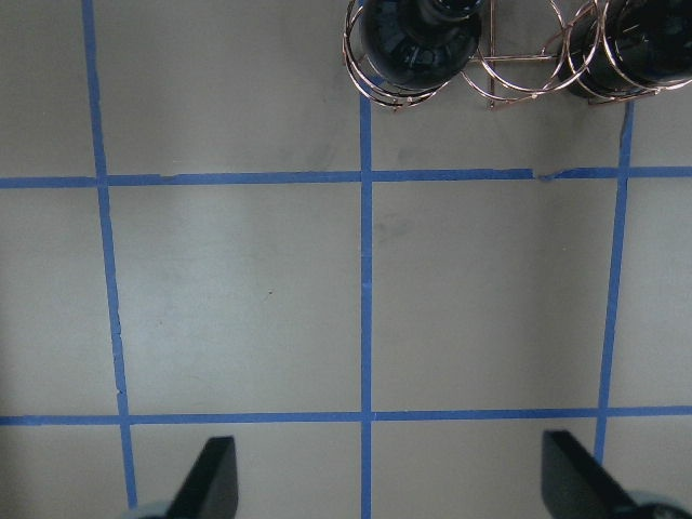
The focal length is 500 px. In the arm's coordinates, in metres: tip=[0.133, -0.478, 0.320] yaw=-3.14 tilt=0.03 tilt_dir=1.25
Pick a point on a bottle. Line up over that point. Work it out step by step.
Bottle: pixel (418, 42)
Where the gripper would land: (365, 278)
Error right in the picture ≈ 0.027 m
Error up in the picture ≈ 0.161 m
Picture right, in the arm's axes = (cos(yaw), sin(yaw)) = (cos(-3.14), sin(-3.14)) = (-1.000, -0.002)
Picture up, in the arm's axes = (-sin(yaw), cos(yaw)) = (0.002, -1.000)
Move = error right · picture right + error up · picture up = 0.027 · (-1.000, -0.002) + 0.161 · (0.002, -1.000) = (-0.027, -0.161) m
New position = tip + move = (0.133, -0.478) + (-0.027, -0.161) = (0.106, -0.639) m
Length of the move = √((-0.027)² + (-0.161)²) = 0.163 m
Lined up before moving (within 0.02 m)? 0.163 ≥ 0.02, so no
